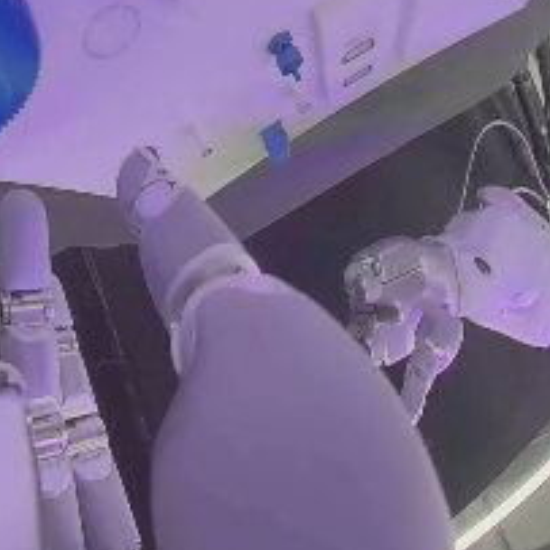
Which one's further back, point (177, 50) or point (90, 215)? Point (90, 215).
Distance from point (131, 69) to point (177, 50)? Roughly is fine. 22 millimeters.
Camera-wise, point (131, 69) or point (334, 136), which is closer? Point (131, 69).
